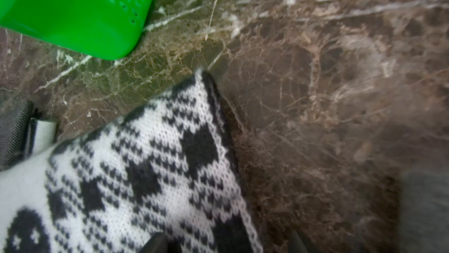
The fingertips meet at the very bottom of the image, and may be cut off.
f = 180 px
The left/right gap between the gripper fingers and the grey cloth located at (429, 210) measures 82 mm right.
